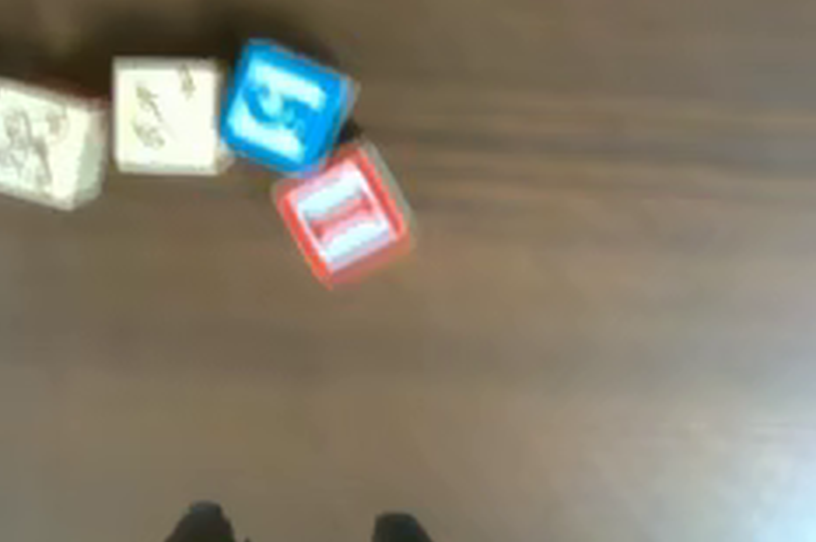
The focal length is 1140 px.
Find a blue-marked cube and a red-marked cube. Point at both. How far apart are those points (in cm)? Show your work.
Blue-marked cube: pixel (285, 110), depth ≈ 32.2 cm
Red-marked cube: pixel (348, 215), depth ≈ 32.3 cm
Offset in the image plane ≈ 3.5 cm
Depth offset = 32.3 - 32.2 = 0.1 cm
Straight-line distance = sqrt(offset in the image plane^2 + depth offset^2) = sqrt(3.5^2 + 0.1^2) = 3.5 cm
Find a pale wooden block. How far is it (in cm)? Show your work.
Pixel: (169, 141)
Opposite edges: (171, 61), (171, 173)
Span in pixels = 173 - 61 = 112 px
True span ≈ 3.2 cm
Depth = focal length * true span / span in pixels = 1140 * 3.2 / 112 = 32.6 cm
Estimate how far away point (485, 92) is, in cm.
34.4
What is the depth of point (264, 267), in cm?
36.1
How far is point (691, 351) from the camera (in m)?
0.346
